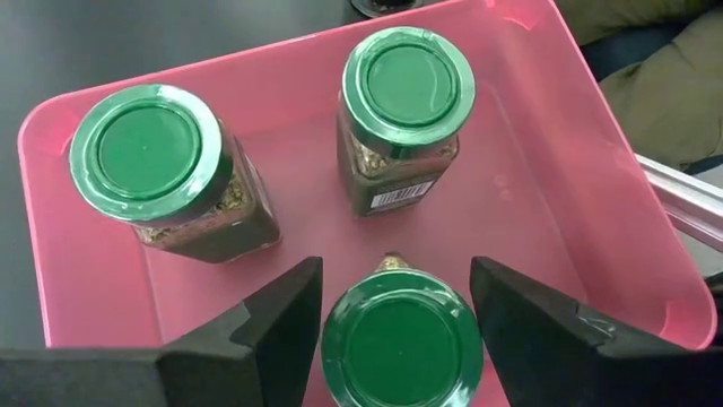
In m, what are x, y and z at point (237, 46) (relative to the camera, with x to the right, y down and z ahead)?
(-0.086, -0.109, 0.247)

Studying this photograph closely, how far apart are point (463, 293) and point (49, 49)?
1.018ft

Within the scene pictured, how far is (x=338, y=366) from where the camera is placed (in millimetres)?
87

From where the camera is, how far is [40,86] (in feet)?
0.764

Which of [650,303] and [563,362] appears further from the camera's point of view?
[650,303]

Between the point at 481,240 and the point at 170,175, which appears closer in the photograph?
the point at 170,175

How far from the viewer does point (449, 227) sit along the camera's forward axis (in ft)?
0.738

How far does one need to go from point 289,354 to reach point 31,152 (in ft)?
0.527

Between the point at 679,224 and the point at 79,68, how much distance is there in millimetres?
369

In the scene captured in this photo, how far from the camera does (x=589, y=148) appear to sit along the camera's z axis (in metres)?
0.191

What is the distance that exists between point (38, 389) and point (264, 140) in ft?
0.674

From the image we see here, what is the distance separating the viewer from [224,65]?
16.9 centimetres

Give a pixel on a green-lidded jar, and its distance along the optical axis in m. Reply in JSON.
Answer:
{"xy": [401, 346], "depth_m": 0.087}

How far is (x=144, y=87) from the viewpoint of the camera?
0.381 feet

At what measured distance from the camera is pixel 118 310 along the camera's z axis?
0.579 ft

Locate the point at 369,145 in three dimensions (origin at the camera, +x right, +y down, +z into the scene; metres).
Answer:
(0.002, -0.021, 0.123)

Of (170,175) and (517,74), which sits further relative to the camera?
(517,74)

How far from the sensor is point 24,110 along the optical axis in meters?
0.229
